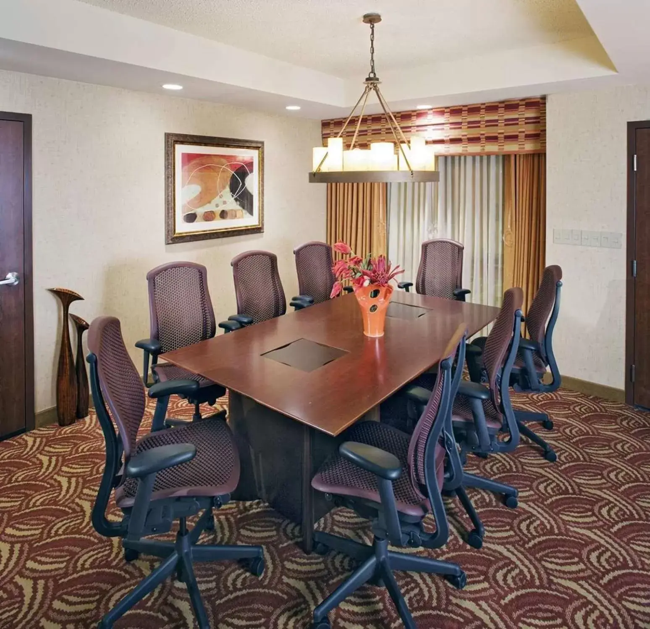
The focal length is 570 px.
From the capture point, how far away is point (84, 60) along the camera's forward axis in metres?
3.15

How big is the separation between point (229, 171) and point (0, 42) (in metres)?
2.27

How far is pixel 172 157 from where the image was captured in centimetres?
441

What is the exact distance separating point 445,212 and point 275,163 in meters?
1.67

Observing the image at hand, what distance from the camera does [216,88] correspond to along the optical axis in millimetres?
4051

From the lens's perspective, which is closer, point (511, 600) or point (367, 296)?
point (511, 600)

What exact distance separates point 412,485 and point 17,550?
1819 millimetres

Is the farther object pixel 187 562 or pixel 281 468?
pixel 281 468

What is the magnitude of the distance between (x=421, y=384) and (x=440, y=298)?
135cm

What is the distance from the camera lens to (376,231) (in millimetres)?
5758

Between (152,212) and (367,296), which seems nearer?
(367,296)

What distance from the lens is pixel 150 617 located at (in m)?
2.16

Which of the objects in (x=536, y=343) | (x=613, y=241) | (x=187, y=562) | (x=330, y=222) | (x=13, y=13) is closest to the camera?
(x=187, y=562)

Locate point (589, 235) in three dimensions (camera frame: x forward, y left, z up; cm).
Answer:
(422, -196, 59)

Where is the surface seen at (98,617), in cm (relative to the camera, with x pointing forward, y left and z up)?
(215, 85, -114)

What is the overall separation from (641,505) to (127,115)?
4.05m

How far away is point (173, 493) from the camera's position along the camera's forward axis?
6.67ft

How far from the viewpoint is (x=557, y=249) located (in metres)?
4.41

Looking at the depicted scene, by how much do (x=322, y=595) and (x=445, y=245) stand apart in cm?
314

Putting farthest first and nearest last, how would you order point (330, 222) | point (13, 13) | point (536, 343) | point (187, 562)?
1. point (330, 222)
2. point (536, 343)
3. point (13, 13)
4. point (187, 562)

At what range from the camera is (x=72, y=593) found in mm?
2279

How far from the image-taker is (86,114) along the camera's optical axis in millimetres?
3848

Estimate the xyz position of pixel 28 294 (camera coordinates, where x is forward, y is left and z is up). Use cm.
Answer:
(365, 190, 13)
